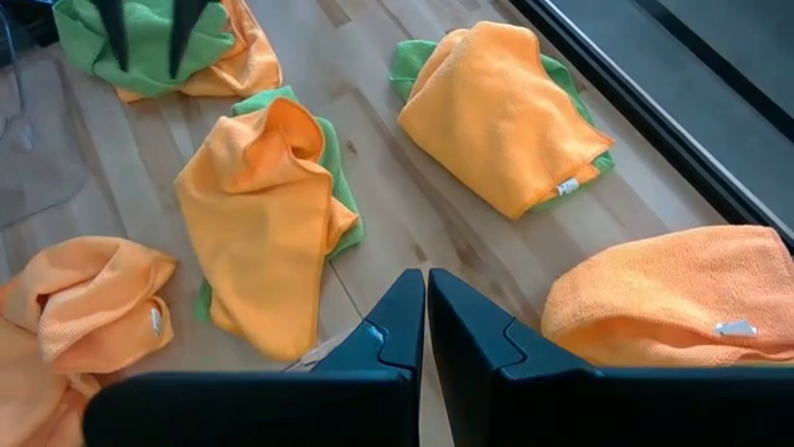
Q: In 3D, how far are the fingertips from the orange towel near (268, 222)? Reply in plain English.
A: My estimate: 300 mm.
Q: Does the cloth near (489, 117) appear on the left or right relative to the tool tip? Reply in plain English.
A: I'd say right.
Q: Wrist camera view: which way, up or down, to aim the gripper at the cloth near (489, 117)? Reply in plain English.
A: Should be up.
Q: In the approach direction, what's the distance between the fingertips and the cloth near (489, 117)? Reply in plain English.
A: About 301 mm.
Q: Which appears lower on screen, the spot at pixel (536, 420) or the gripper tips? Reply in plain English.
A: In the shot, the spot at pixel (536, 420) appears lower than the gripper tips.
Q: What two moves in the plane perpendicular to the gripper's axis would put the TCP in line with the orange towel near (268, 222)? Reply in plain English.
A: You'd move 129 mm to the left and 78 mm down.
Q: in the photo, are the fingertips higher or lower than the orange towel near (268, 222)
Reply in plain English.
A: The fingertips are lower in the photo.
